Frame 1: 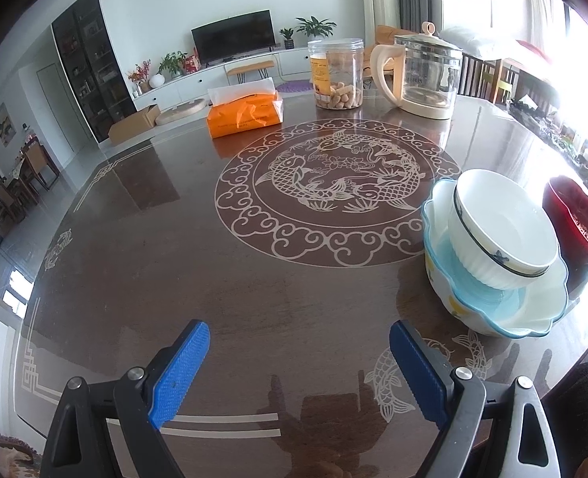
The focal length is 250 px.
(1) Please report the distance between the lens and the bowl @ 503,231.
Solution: 6.7 inches
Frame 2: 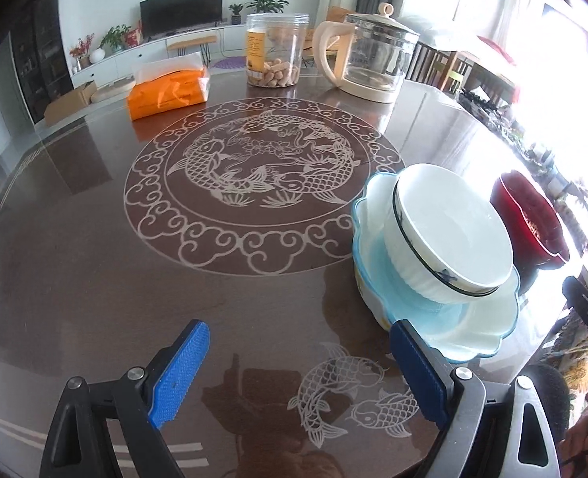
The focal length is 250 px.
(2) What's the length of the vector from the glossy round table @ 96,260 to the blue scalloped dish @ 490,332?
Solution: 14.5 inches
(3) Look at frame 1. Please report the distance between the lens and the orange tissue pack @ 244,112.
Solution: 16.6 inches
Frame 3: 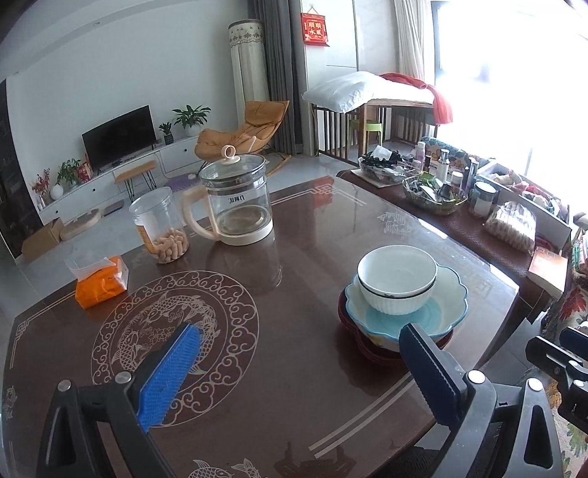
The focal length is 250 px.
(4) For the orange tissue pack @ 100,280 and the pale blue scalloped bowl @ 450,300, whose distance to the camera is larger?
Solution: The orange tissue pack
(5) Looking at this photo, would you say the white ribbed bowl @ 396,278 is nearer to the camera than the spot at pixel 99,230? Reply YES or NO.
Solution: YES
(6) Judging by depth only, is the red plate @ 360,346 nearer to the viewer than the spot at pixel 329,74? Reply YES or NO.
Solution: YES
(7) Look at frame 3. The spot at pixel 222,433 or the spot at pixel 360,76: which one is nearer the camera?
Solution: The spot at pixel 222,433
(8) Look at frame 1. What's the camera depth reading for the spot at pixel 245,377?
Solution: 6.8 inches
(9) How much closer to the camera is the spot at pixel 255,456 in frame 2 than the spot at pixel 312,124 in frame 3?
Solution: 89.1 inches
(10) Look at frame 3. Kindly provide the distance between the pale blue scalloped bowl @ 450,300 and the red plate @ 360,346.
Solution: 5.9 inches
